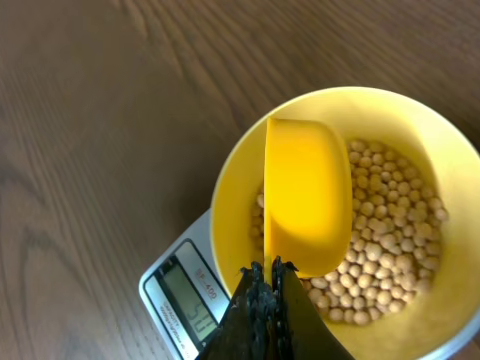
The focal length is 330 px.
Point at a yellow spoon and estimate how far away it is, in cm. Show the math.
Pixel: (308, 183)
Opposite edges: (308, 121), (308, 276)
Size in the image = 276 - 121 = 155 px
Real size ≈ 5.3 cm
Distance = focal length * real size / size in the image = 330 * 5.3 / 155 = 11.3 cm
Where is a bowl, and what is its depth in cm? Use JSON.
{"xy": [370, 114], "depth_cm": 15.1}
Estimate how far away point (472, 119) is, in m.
0.21
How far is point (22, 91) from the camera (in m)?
0.36
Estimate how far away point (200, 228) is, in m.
0.23
